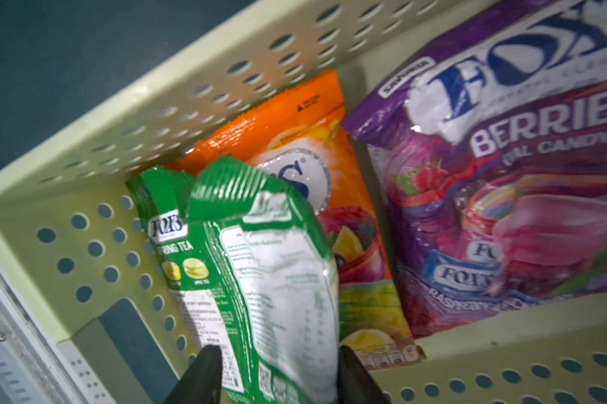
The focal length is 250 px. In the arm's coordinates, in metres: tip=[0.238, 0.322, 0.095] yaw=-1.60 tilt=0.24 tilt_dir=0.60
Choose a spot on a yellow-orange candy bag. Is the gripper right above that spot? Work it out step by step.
Yellow-orange candy bag: pixel (288, 137)
Spot straight below the gripper: (285, 284)
Gap right in the image: about 0.000 m
Gap up in the image: about 0.077 m
Image right, in the arm's axes = (cos(yaw), sin(yaw)) = (cos(-1.60), sin(-1.60)) = (-0.029, -1.000)
Image up, in the arm's axes = (-sin(yaw), cos(yaw)) = (1.000, -0.029)
Move = gap right * image right + gap up * image up = 0.000 * (-0.029, -1.000) + 0.077 * (1.000, -0.029) = (0.077, -0.002) m
Target = tip + move = (0.238, 0.322) + (0.077, -0.002) = (0.315, 0.320) m
Distance to move = sqrt(0.077^2 + (-0.002)^2) = 0.077 m
Lined up (within 0.02 m)? 0.077 >= 0.02, so no
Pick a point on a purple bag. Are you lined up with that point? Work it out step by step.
Purple bag: pixel (490, 128)
Spot straight below the gripper: (285, 284)
Gap right in the image: about 0.084 m
Gap up in the image: about 0.080 m
Image right, in the arm's axes = (cos(yaw), sin(yaw)) = (cos(-1.60), sin(-1.60)) = (-0.029, -1.000)
Image up, in the arm's axes = (-sin(yaw), cos(yaw)) = (1.000, -0.029)
Move = gap right * image right + gap up * image up = 0.084 * (-0.029, -1.000) + 0.080 * (1.000, -0.029) = (0.078, -0.086) m
Target = tip + move = (0.238, 0.322) + (0.078, -0.086) = (0.316, 0.236) m
Distance to move = sqrt(0.078^2 + (-0.086)^2) = 0.116 m
Lined up (within 0.02 m)? 0.116 >= 0.02, so no
